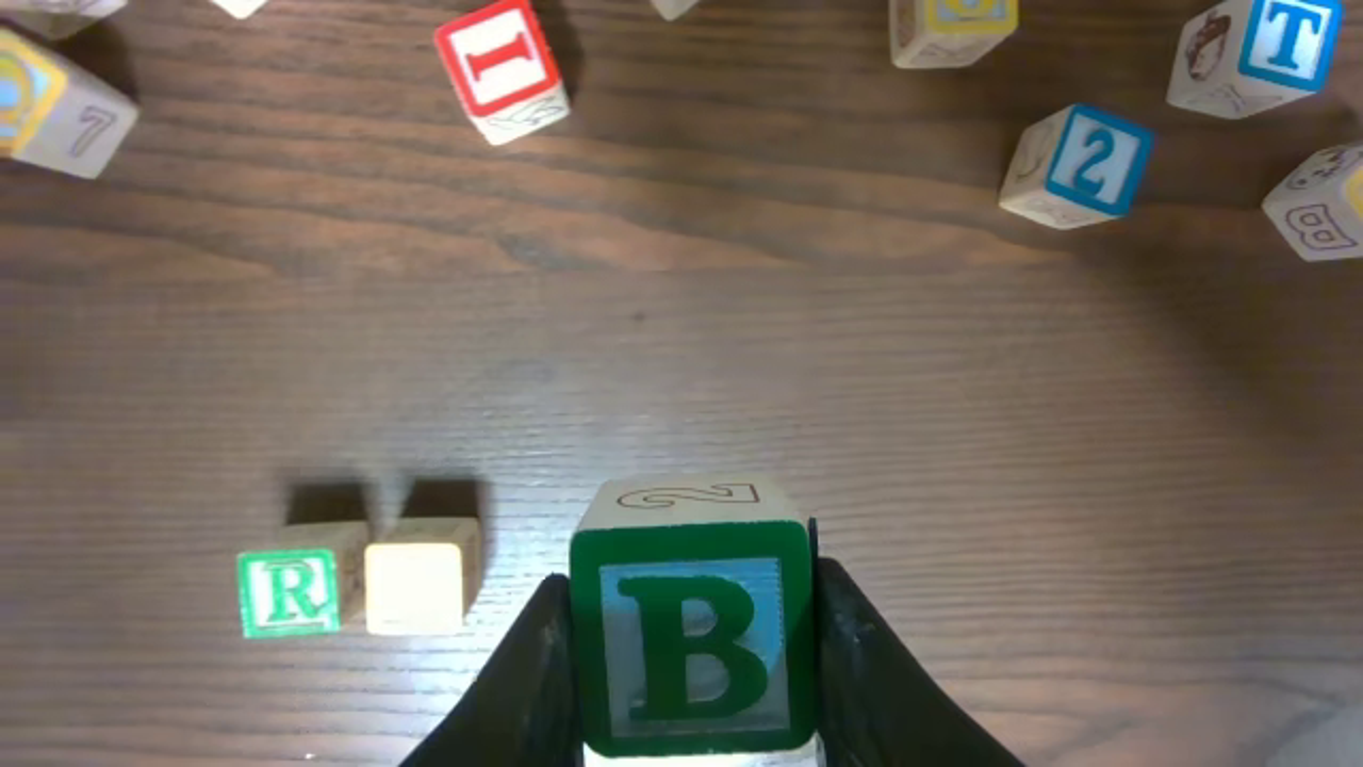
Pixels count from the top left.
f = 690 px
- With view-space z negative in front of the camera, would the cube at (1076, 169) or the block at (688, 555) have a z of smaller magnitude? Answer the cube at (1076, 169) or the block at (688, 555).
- the block
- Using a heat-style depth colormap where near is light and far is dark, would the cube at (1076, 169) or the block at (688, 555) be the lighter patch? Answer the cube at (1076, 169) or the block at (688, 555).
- the block
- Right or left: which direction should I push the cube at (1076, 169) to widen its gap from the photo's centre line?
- right
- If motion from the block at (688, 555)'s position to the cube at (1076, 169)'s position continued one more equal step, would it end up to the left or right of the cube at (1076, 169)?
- right
